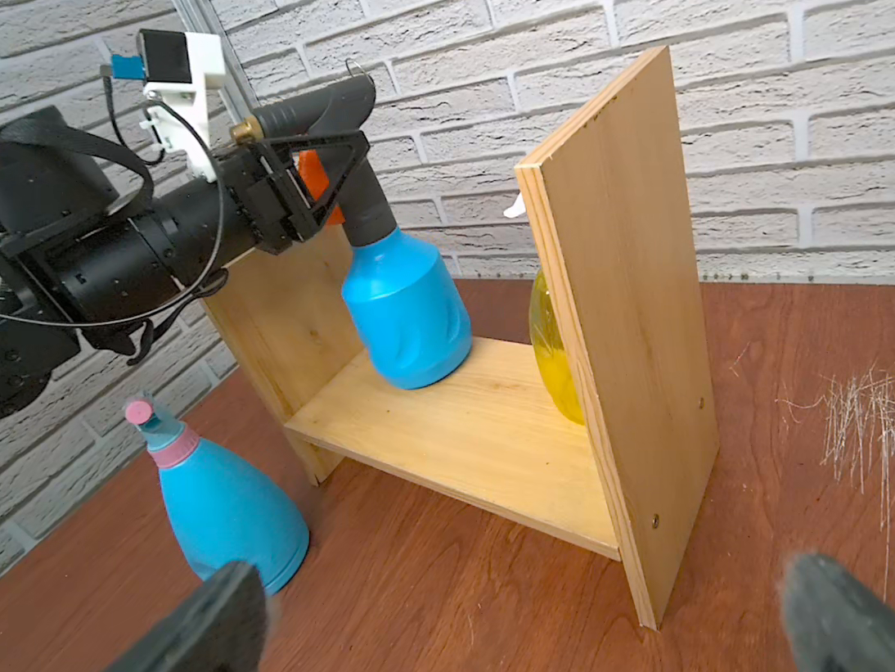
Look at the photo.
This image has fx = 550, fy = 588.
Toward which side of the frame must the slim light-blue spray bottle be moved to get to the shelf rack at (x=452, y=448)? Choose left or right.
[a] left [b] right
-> b
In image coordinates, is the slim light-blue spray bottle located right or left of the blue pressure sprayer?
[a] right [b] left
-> b
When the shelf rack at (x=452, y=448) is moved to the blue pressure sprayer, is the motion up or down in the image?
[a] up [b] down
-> a
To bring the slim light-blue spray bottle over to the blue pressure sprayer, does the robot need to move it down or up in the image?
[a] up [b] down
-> a
